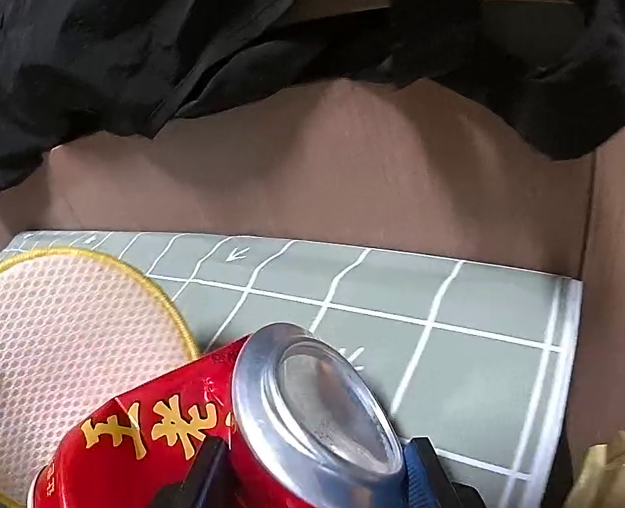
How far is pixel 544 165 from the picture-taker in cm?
14.9

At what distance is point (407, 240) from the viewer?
20.9cm

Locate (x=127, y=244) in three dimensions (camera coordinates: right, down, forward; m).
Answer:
(-0.146, -0.012, 0.318)

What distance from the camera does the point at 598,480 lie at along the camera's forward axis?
0.359 feet

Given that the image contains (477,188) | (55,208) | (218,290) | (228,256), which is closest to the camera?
(477,188)

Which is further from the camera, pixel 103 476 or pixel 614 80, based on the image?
pixel 103 476

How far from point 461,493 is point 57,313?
5.81 inches

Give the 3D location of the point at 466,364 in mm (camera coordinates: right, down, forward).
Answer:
(57, 39, 147)

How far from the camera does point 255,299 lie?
214 millimetres

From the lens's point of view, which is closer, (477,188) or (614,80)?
(614,80)

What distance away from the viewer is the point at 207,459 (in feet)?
0.30

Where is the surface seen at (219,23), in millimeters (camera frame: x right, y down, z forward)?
(-40, -102, 165)

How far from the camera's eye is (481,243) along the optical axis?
187 mm

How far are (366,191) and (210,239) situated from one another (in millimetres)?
120

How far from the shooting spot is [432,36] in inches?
4.02

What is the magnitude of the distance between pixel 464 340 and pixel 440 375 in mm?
18

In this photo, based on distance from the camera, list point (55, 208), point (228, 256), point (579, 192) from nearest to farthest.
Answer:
point (579, 192) < point (228, 256) < point (55, 208)

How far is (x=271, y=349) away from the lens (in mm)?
110

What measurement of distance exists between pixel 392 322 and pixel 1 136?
0.41 metres

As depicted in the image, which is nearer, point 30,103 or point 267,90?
point 267,90

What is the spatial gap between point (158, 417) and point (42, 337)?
64 millimetres

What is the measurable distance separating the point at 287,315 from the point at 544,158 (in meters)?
0.13

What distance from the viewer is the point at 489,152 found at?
0.16m
